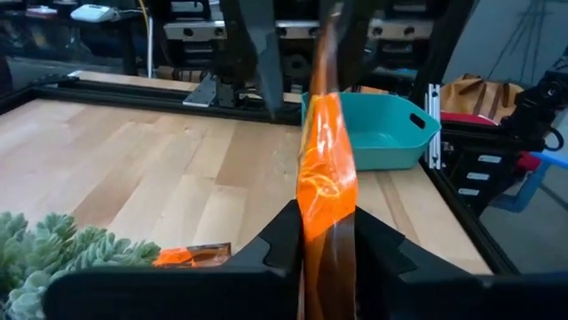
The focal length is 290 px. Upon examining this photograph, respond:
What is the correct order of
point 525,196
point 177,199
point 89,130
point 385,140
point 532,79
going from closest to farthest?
point 177,199 → point 89,130 → point 385,140 → point 525,196 → point 532,79

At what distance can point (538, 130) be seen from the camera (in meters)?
0.547

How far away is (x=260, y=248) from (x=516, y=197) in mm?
1262

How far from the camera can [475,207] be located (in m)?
0.638

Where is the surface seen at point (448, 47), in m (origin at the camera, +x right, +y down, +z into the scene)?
(0.276, -0.196, 0.485)

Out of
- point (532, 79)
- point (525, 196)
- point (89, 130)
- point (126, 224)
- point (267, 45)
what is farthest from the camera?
point (532, 79)

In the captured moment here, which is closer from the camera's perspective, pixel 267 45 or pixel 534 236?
pixel 267 45

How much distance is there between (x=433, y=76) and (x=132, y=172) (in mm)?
518

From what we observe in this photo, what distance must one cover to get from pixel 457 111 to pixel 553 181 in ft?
4.971

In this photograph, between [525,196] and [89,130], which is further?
[525,196]

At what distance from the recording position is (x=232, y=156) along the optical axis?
1.465ft

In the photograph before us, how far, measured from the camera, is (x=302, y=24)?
18.0cm

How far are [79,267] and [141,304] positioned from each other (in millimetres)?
124

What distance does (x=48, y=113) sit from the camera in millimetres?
496

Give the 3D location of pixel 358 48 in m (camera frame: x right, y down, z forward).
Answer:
(0.043, -0.069, 0.174)

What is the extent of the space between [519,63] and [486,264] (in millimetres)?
3198

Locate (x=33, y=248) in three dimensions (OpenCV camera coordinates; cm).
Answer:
(-11.4, 3.8, 12.8)

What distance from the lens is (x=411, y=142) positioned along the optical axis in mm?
496

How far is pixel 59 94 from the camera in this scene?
539mm

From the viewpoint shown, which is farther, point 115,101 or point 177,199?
point 115,101

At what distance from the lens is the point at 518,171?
96.1 centimetres

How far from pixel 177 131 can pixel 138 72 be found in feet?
6.178

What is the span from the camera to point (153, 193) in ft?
1.179
